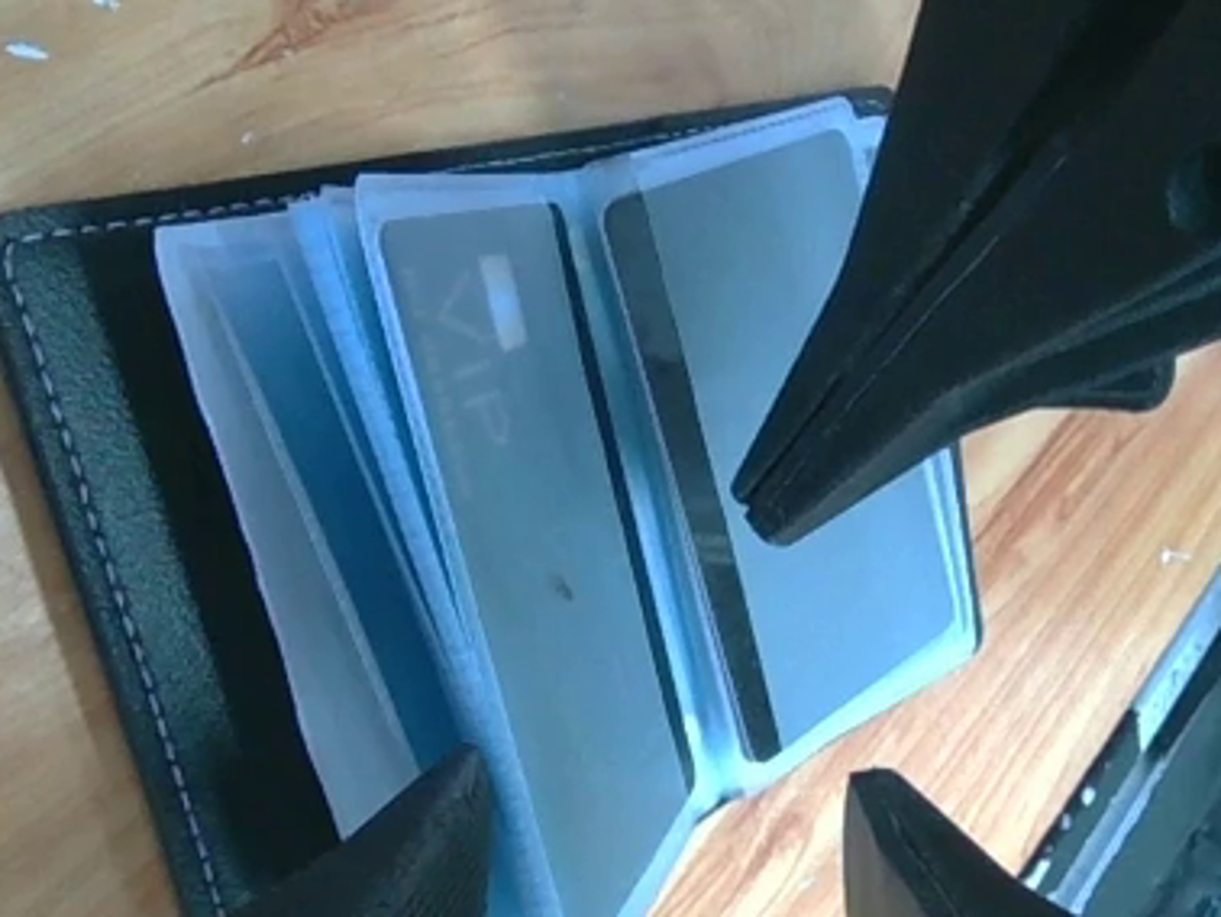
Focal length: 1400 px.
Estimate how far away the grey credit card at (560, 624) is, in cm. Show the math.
Real size ≈ 8.4 cm
Endpoints: (460, 214), (626, 895)
Apparent size = √((626 − 460)² + (895 − 214)²) = 701 px
Depth = focal length × real size ÷ apparent size = 1400 × 8.4 ÷ 701 = 16.8 cm
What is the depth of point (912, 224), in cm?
13.9
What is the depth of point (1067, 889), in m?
0.305
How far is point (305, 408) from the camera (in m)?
0.148
